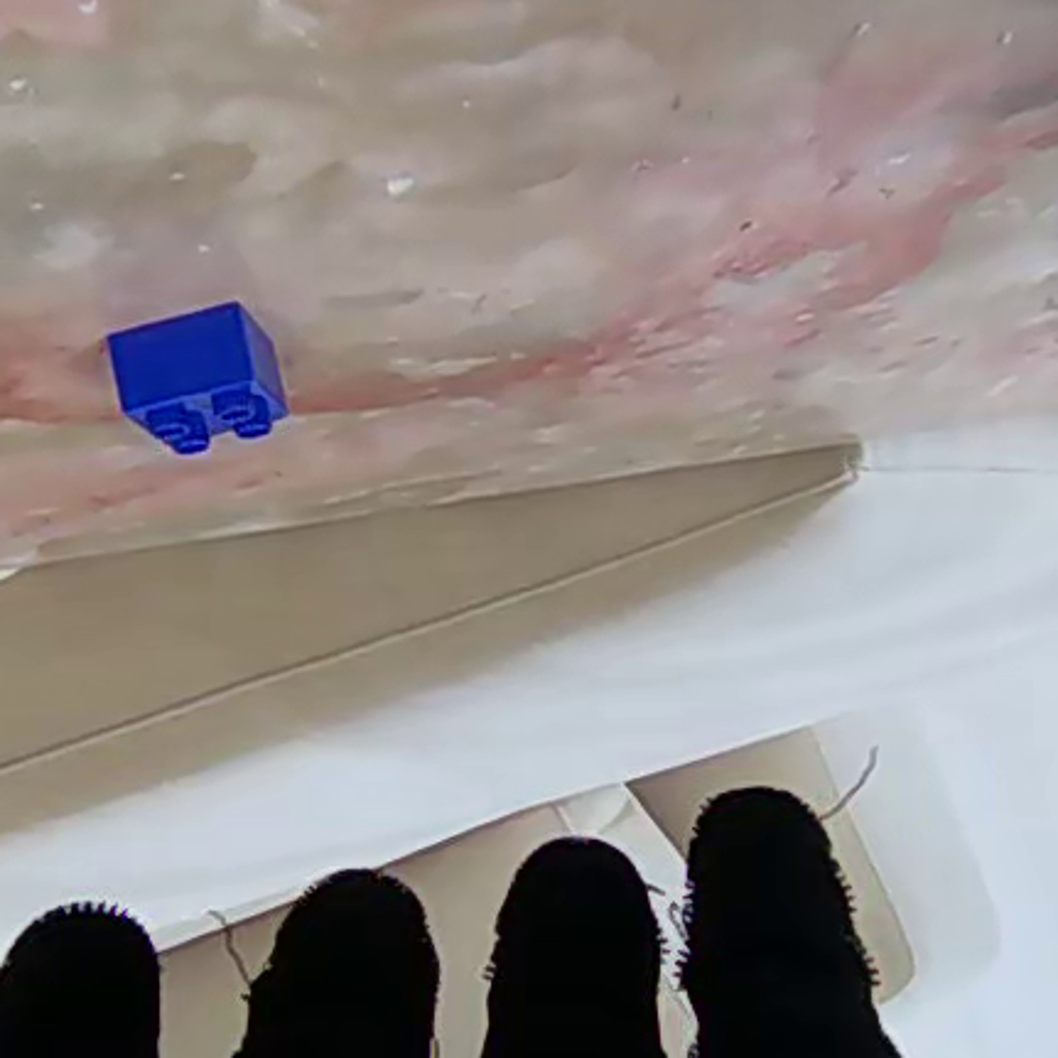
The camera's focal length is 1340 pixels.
Is the offset blue brick at column 195, row 362 too wide to fit between gripper fingers that open to 54 mm?
[A] Yes
[B] No
Answer:
[B] No
Would the offset blue brick at column 195, row 362 have to shift to the right or to the left to be centred horizontally in the shot?
[A] right
[B] left
Answer:
[A] right
